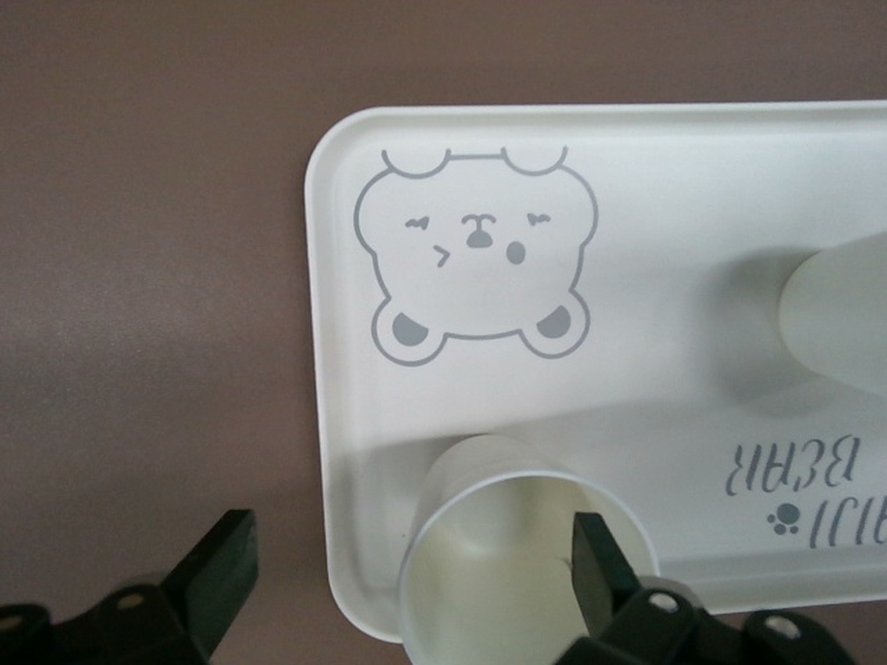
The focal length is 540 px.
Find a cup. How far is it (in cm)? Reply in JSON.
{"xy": [833, 304], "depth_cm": 20.7}
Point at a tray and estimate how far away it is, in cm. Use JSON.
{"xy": [556, 277], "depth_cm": 23.2}
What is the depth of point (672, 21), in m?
0.23
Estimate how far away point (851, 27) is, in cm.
23.8
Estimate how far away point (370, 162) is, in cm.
22.1
